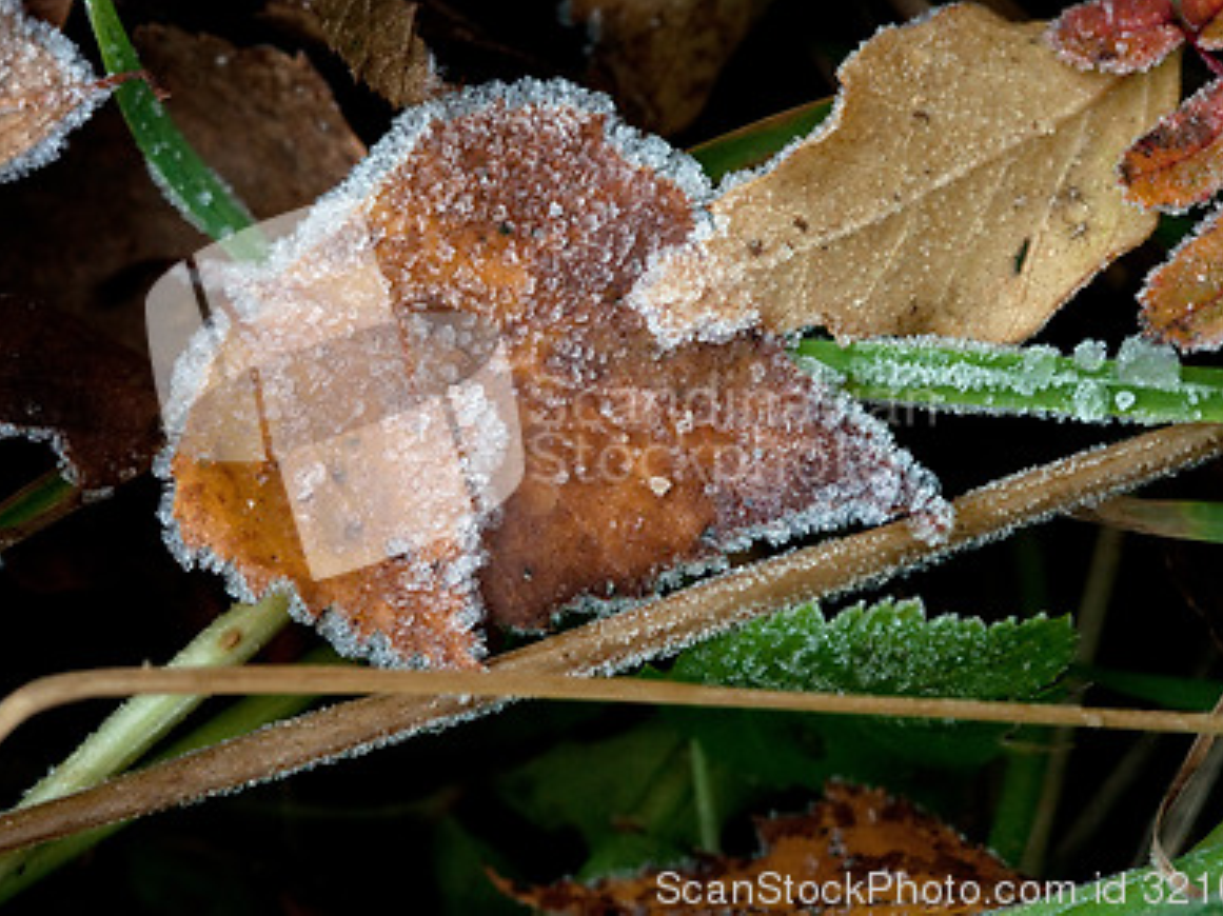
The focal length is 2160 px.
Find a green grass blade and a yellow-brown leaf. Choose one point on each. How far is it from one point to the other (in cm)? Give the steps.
Green grass blade: at (1028, 380), depth ≈ 14.5 cm
Yellow-brown leaf: at (930, 194), depth ≈ 14.6 cm
Gap in the image plane ≈ 1.4 cm
Depth gap = 14.6 − 14.5 = 0.1 cm
Total distance = √(gap in the image plane² + depth gap²) = √(1.4² + 0.1²) = 1.4 cm
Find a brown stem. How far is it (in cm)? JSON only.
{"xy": [602, 642], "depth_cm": 14.6}
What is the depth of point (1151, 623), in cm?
17.8
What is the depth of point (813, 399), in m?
0.145
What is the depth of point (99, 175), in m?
0.161
